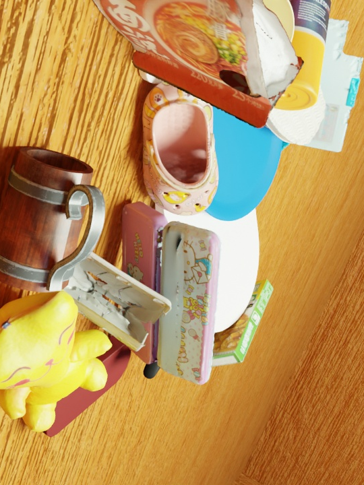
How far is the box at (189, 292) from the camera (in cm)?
76.5
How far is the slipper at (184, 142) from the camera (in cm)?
71.7
